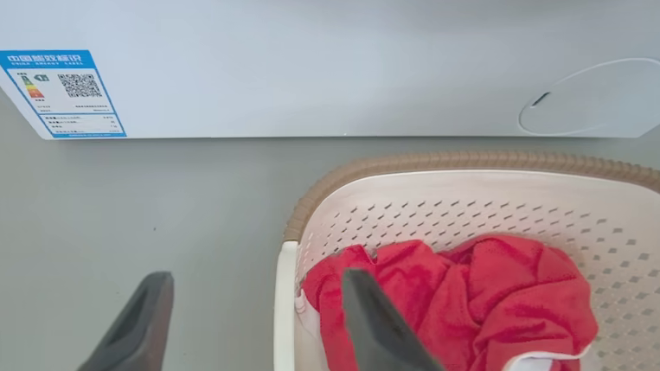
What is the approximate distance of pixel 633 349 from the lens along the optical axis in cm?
32.6

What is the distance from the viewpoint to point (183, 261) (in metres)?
0.35

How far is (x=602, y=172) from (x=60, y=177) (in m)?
0.43

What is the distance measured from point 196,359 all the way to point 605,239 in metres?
0.33

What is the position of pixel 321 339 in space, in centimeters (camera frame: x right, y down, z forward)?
(-0.6, 11.6, 31.3)

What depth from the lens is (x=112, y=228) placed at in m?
0.35

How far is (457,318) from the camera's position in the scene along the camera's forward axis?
313 millimetres

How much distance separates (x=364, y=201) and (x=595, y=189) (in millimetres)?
157

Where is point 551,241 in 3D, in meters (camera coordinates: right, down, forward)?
(0.176, 0.046, 0.364)

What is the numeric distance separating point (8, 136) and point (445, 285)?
411mm

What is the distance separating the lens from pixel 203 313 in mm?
336

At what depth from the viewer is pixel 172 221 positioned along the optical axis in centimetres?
36.5

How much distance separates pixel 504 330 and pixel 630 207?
0.400 feet

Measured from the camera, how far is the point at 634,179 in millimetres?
299

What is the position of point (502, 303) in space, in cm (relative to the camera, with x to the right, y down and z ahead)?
(12.0, 8.3, 30.7)

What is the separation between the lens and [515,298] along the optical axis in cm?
30.5

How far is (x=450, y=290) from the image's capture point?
32.6 centimetres

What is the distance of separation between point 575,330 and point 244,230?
10.27 inches
